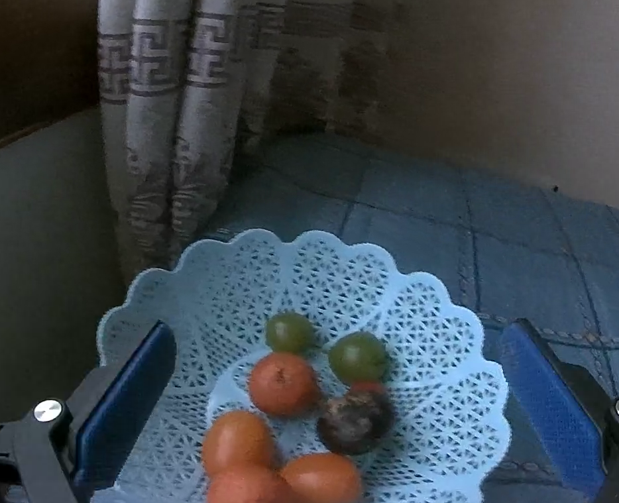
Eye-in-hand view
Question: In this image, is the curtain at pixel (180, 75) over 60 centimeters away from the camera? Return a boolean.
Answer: false

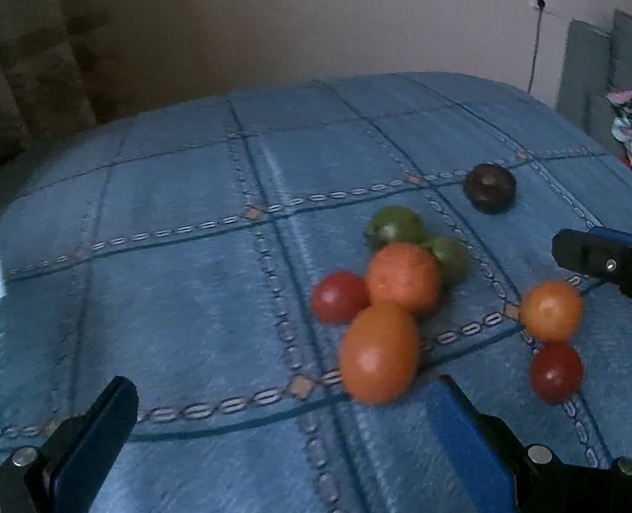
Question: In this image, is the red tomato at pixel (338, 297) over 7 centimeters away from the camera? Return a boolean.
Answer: true

